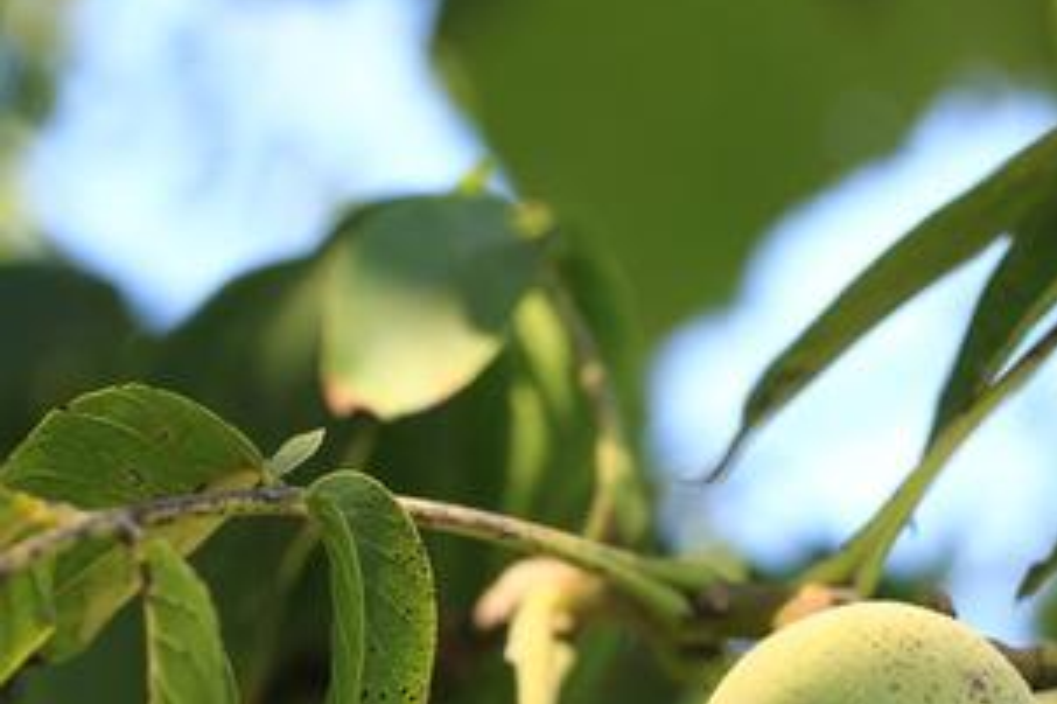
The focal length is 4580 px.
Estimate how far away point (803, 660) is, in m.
0.589
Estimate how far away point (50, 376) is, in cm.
80.2
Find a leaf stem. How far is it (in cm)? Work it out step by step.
Location: (603, 411)
Endpoints: (551, 264), (614, 537)
Size in pixels = √((614 − 551)² + (537 − 264)²) = 280 px
Actual size ≈ 4.3 cm
Depth = focal length × actual size / size in pixels = 4580 × 4.3 / 280 = 70.3 cm
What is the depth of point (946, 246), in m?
0.661
